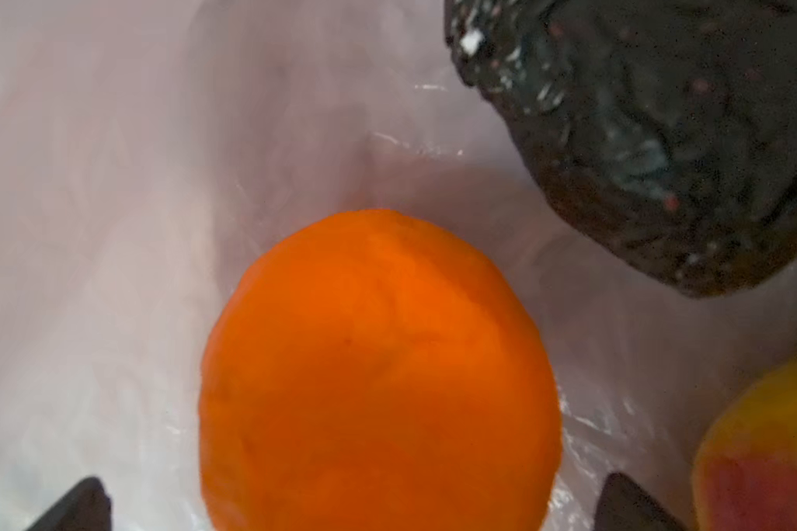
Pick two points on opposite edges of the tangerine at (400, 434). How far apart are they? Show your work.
Physical span ≈ 6.8 cm
Edges: (216, 323), (543, 521)
Span in the image = √((543 - 216)² + (521 - 323)²) = 382 px
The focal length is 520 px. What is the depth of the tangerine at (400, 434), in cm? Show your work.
Depth = focal length · physical span / span in the image = 520 · 6.8 / 382 = 9.3 cm
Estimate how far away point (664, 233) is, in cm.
7.7
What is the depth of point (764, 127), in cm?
6.8
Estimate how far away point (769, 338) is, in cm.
12.1
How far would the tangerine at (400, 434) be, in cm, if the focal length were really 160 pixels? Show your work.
Depth = focal length · physical span / span in the image = 160 · 6.8 / 382 = 2.8 cm
